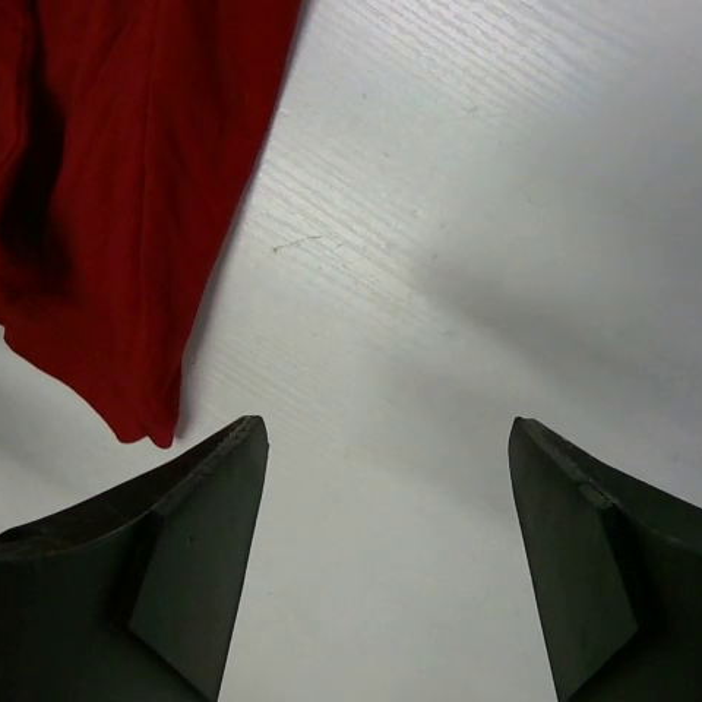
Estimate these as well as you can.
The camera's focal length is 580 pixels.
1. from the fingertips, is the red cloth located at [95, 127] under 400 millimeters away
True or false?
true
